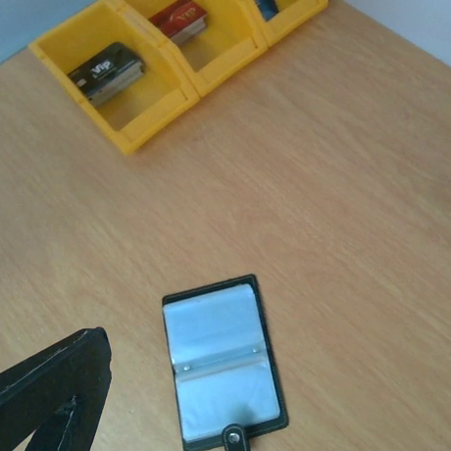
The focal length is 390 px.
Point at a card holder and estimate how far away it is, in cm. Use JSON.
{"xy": [228, 389], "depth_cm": 38.3}
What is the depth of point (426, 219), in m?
0.457
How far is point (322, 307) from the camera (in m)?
0.419
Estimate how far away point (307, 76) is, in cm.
54.0
